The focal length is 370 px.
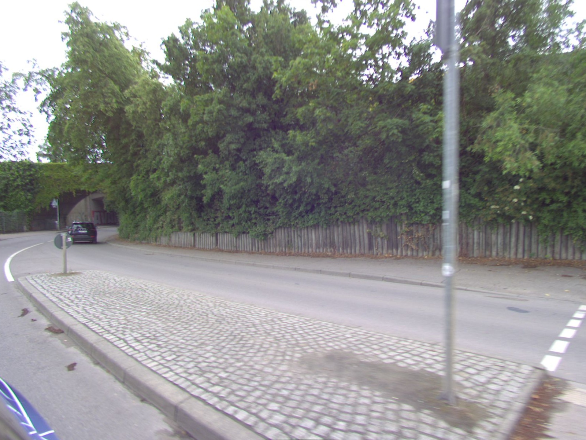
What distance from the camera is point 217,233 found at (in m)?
17.6

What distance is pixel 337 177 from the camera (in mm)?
12678

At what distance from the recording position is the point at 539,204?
9672mm

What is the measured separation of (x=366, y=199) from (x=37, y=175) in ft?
152

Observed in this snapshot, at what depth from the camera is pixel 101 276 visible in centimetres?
904

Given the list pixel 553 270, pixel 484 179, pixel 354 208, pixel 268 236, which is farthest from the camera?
pixel 268 236

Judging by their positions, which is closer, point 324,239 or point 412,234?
point 412,234

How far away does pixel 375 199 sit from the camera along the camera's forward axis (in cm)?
1205

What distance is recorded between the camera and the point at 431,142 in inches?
407

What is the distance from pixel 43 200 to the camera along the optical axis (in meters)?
44.9

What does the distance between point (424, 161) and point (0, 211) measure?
150ft

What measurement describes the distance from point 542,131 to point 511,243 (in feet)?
10.4

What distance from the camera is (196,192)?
56.3 feet

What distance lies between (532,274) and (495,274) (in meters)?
0.78

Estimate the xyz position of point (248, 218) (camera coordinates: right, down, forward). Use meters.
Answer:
(-1.90, -0.07, 15.80)

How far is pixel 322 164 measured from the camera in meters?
12.7

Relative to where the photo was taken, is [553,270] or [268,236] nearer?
[553,270]

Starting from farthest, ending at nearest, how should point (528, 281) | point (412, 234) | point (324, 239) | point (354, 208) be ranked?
point (324, 239), point (354, 208), point (412, 234), point (528, 281)

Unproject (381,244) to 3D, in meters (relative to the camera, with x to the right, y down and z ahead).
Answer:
(2.98, 0.81, 12.23)

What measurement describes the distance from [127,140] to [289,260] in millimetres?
15841

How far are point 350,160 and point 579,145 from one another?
872 cm

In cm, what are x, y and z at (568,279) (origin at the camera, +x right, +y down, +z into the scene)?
(612, 128, 789)

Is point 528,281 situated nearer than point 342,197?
Yes
